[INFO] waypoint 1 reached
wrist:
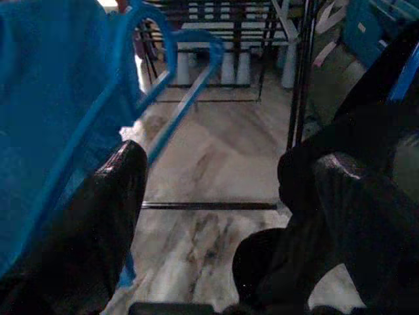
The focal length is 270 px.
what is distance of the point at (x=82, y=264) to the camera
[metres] 0.062
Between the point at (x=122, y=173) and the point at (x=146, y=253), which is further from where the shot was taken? point at (x=146, y=253)
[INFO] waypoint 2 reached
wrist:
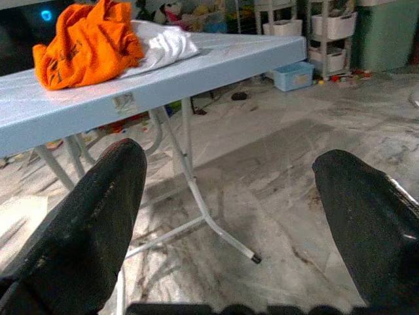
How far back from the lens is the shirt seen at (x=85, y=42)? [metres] 0.475
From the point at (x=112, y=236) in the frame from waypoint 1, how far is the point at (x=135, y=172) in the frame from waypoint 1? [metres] 0.024
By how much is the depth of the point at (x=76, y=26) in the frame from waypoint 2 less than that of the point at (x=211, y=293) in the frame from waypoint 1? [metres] 0.259
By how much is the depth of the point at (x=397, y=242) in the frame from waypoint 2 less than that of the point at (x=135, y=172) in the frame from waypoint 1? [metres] 0.030
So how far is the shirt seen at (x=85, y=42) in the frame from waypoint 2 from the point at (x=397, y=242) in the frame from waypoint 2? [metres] 0.539
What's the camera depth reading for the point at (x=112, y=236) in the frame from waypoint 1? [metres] 0.072
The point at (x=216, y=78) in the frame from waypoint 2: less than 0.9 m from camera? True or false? True.
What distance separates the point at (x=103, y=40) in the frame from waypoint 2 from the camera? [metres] 0.463
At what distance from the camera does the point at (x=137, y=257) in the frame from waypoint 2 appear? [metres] 1.058
